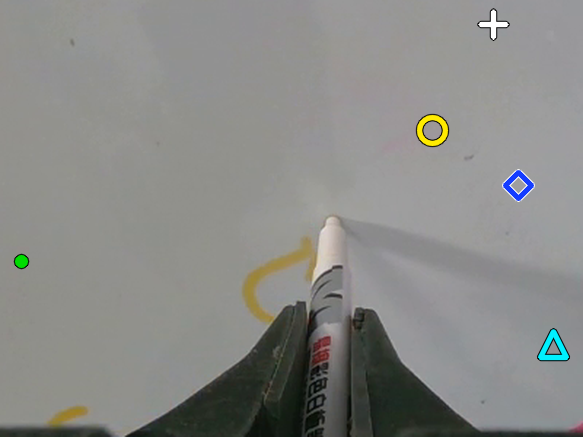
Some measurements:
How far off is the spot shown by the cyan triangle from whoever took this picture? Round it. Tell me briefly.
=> It's about 0.21 metres away.
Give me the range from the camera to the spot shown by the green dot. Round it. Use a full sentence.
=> The camera is 0.19 metres from the spot shown by the green dot.
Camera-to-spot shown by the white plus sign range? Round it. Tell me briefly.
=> 0.17 metres.
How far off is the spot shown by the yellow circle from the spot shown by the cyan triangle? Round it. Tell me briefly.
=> Estimated: 0.09 metres.
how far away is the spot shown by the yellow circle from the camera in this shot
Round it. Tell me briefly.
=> That's 0.18 metres.
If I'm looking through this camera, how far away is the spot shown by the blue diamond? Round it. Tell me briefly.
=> Maybe 0.19 metres.
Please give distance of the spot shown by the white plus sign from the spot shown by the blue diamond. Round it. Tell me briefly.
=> It's about 0.05 metres.
